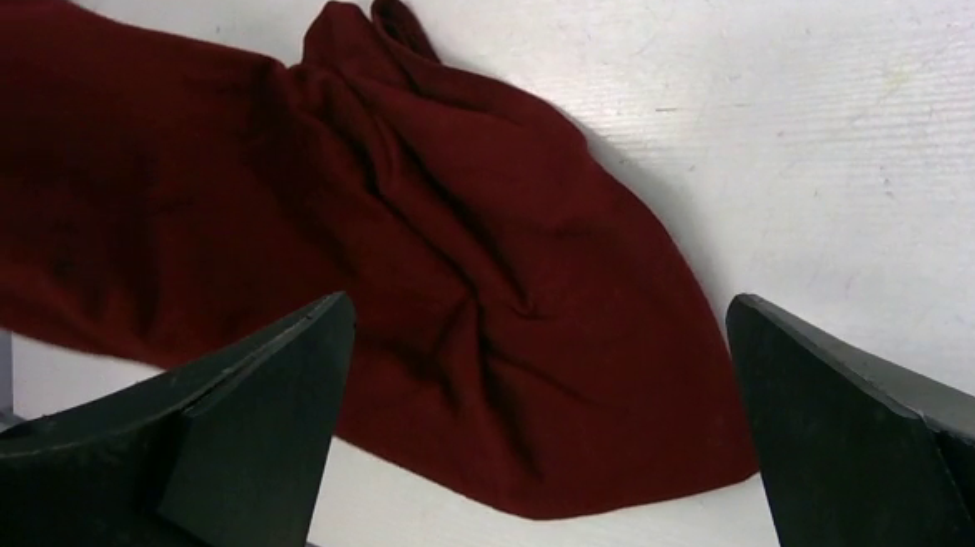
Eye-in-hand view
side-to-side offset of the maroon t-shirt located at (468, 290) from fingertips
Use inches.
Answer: 1.5 to the left
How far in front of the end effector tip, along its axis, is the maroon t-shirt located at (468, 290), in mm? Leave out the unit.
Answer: 111
